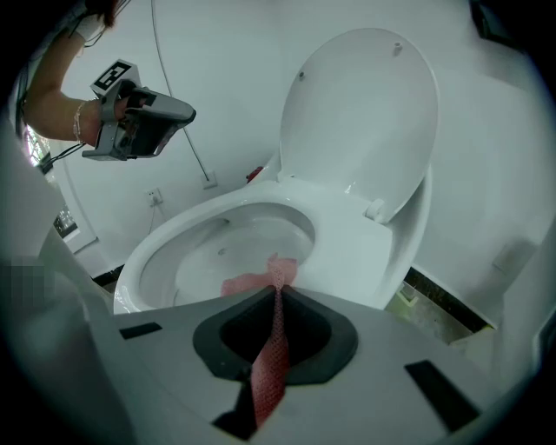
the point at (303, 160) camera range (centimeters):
32.6
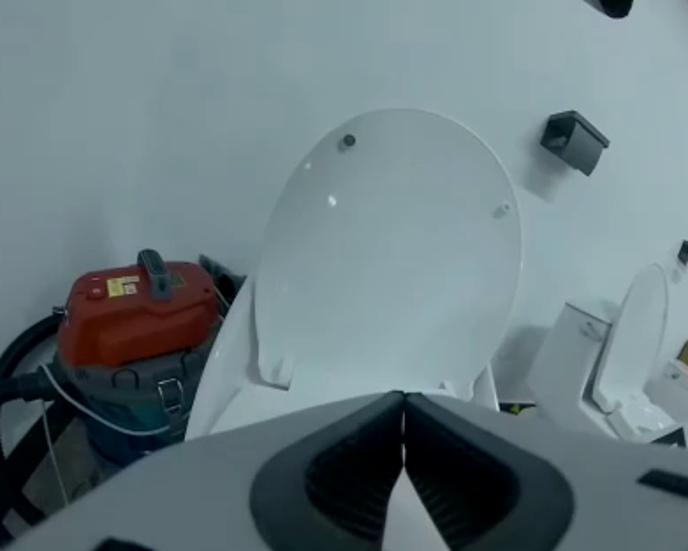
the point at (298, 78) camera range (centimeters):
56.8
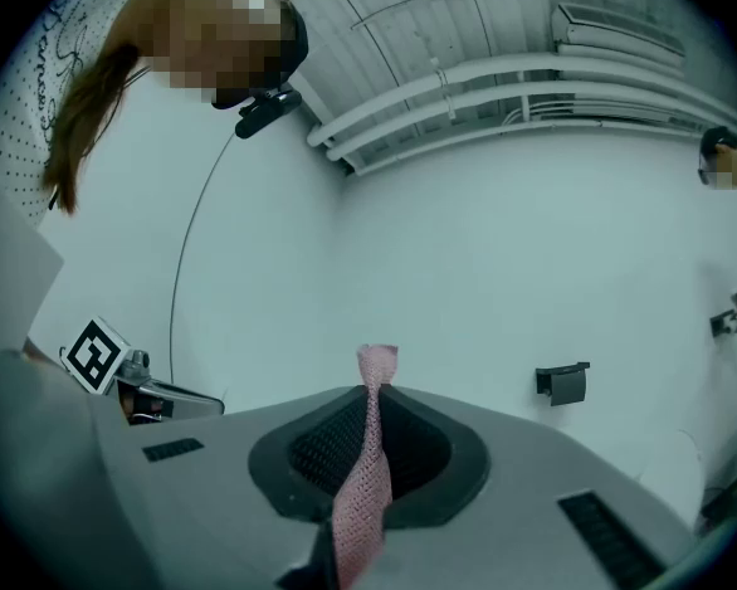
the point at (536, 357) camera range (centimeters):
56.9
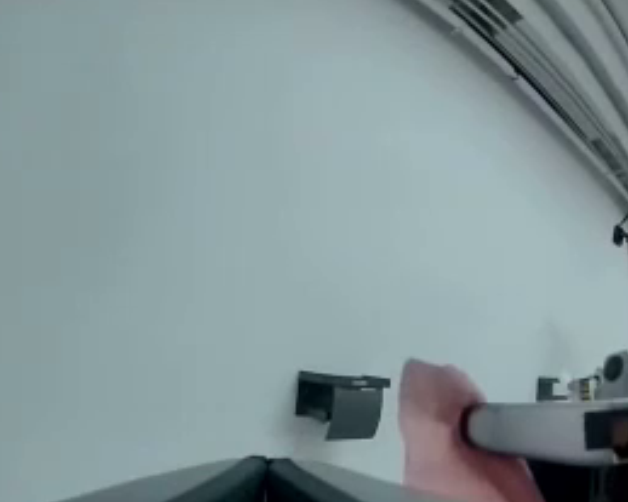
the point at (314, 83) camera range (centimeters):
96.8
